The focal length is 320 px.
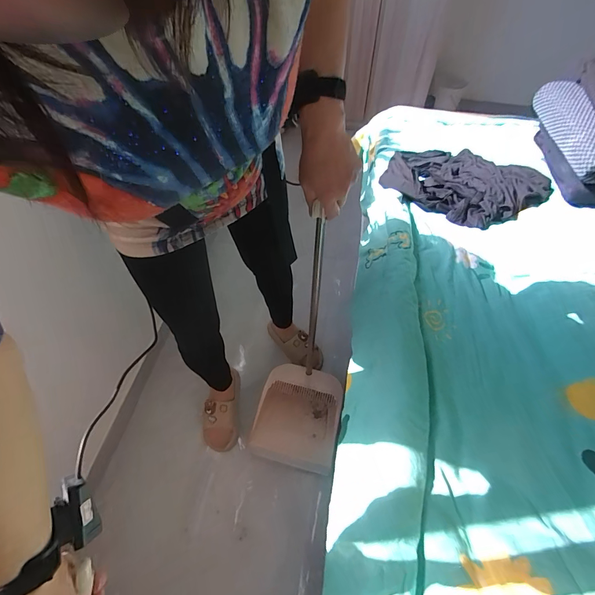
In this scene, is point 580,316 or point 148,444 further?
point 148,444

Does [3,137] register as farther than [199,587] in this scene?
No

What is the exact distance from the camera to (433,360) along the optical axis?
614mm

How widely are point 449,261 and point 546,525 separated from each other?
0.513m

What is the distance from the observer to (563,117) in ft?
2.880

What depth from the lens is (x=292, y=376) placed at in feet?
3.487

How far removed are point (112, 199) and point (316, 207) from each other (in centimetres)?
33.2

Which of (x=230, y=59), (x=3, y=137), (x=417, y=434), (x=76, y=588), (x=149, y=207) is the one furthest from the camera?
(x=417, y=434)

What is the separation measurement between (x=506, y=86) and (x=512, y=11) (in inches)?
14.26

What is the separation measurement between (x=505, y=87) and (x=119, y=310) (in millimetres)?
1484

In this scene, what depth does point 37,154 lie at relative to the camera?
195mm

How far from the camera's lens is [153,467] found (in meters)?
1.187

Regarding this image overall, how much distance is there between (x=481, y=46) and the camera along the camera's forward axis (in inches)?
51.93

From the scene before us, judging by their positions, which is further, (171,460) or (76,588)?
(171,460)

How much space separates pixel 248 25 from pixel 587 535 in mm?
710

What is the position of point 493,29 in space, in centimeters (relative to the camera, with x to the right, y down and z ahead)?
(78.5, -107.2, 128.3)

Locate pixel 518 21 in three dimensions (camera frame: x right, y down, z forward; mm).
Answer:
(812, -1014, 1177)

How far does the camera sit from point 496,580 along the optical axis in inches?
16.44

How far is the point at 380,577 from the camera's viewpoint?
1.397 feet

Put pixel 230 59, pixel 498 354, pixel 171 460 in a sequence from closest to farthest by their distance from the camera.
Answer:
pixel 230 59 → pixel 498 354 → pixel 171 460

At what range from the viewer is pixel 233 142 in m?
0.294

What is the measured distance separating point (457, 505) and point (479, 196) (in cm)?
73.3

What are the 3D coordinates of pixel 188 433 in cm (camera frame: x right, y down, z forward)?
(-42.8, 53.1, 127.6)
